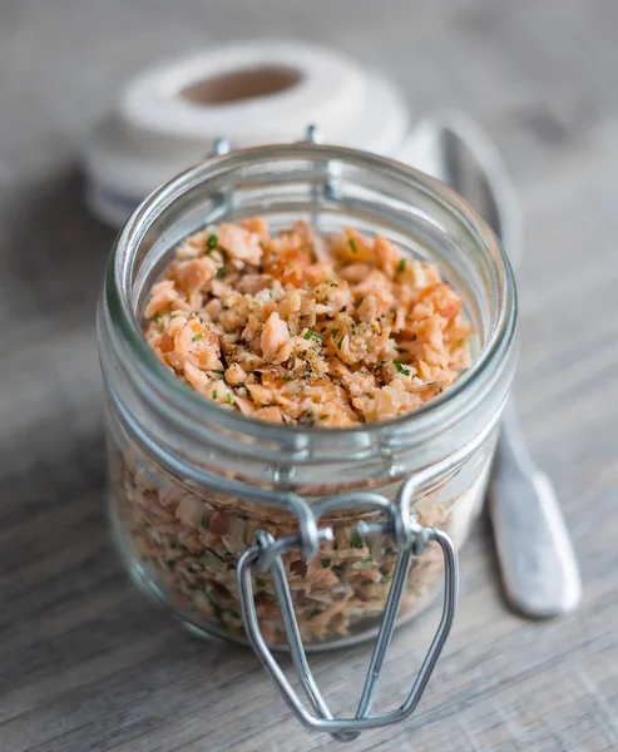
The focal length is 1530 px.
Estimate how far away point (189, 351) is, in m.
0.319
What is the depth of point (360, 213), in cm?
37.2
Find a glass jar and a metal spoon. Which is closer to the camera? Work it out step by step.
Glass jar: at (293, 468), depth ≈ 29.9 cm
Metal spoon: at (513, 463), depth ≈ 37.5 cm
Compare the depths: 29.9 < 37.5
Answer: glass jar
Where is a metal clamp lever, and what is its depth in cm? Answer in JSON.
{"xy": [406, 549], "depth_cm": 29.6}
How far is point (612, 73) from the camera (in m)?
0.510
